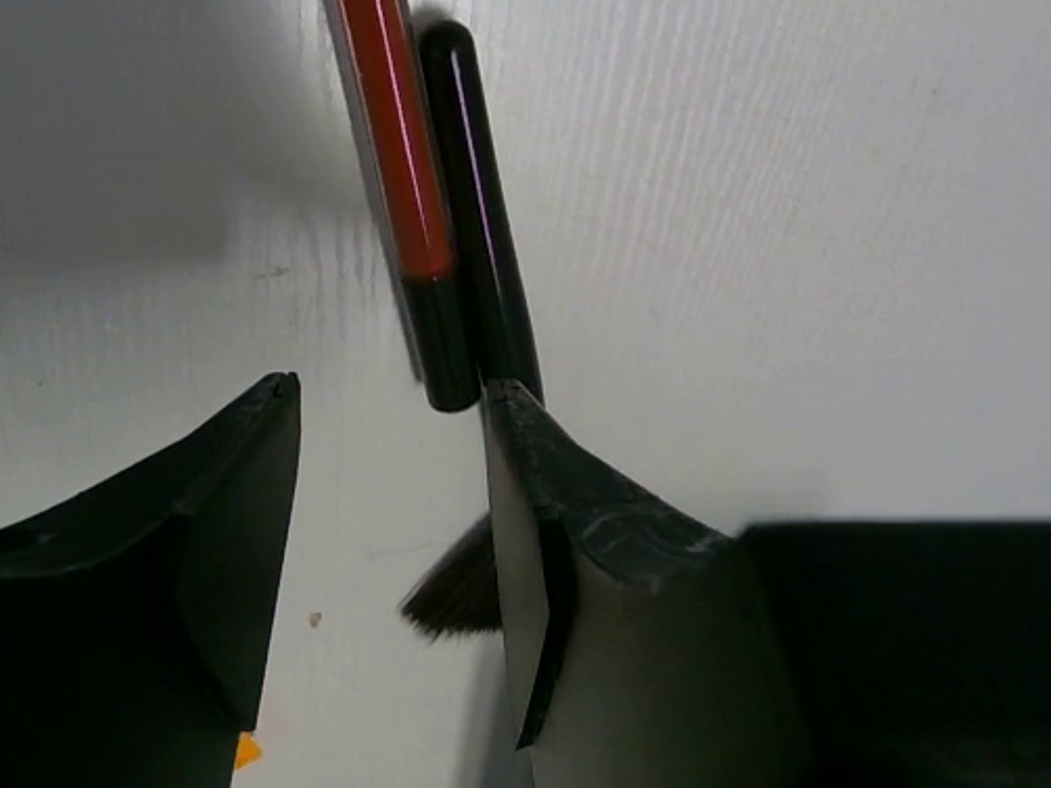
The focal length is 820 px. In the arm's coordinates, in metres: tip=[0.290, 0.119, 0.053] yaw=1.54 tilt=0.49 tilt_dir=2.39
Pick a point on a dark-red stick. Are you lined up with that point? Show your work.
Dark-red stick: at (395, 149)
Going straight down, the gripper lands at: (334, 289)
Gap right in the picture ≈ 0.012 m
Gap up in the picture ≈ 0.035 m
Picture right, in the arm's axes = (cos(yaw), sin(yaw)) = (cos(1.54), sin(1.54)) = (0.031, 1.000)
Picture up, in the arm's axes = (-sin(yaw), cos(yaw)) = (-1.000, 0.031)
Move = gap right * picture right + gap up * picture up = 0.012 * (0.031, 1.000) + 0.035 * (-1.000, 0.031) = (-0.035, 0.013) m
Target = tip + move = (0.290, 0.119) + (-0.035, 0.013) = (0.255, 0.132) m
Length of the move = sqrt((-0.035)^2 + 0.013^2) = 0.037 m
Lined up (within 0.02 m)? 0.037 >= 0.02, so no
